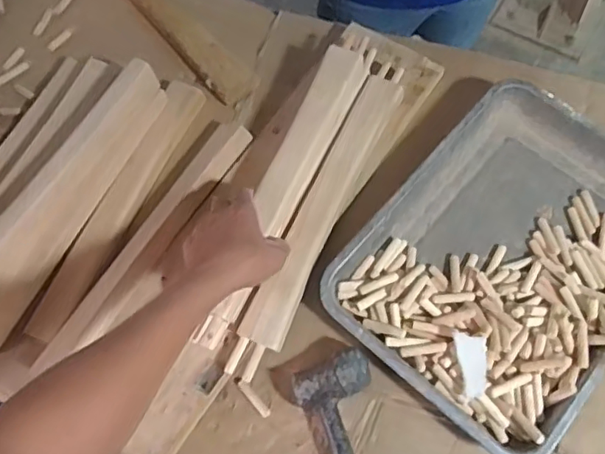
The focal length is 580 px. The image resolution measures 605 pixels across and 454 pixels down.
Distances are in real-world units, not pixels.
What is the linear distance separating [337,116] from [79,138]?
30.8 cm

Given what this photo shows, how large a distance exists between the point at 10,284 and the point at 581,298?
63.8cm

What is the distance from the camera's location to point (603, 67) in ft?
5.48

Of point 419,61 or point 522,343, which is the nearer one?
point 522,343

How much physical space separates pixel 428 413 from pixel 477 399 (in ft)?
0.21

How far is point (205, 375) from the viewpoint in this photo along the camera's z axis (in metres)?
0.65

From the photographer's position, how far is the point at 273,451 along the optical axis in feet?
2.10

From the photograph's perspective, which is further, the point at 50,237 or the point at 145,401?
the point at 50,237

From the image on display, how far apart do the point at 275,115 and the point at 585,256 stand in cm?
42.4

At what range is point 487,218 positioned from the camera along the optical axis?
2.291ft

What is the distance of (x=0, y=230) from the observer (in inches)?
25.82

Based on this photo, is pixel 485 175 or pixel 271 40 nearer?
pixel 485 175

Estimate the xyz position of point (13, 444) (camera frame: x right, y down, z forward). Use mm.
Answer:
(-179, 135, 376)

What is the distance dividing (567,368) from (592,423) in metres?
0.09

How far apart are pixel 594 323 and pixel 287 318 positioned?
13.10 inches

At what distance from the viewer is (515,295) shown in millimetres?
643

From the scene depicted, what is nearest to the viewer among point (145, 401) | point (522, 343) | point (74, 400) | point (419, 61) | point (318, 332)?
point (74, 400)

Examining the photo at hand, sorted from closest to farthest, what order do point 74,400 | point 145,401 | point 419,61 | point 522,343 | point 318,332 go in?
point 74,400
point 145,401
point 522,343
point 318,332
point 419,61

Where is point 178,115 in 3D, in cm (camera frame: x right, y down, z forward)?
(-16.5, -15.0, 78.2)

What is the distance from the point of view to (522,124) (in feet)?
2.42

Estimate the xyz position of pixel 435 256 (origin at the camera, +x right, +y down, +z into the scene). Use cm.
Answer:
(16.1, 3.6, 68.9)

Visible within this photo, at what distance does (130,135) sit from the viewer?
2.437 feet

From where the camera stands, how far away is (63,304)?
69.9 cm
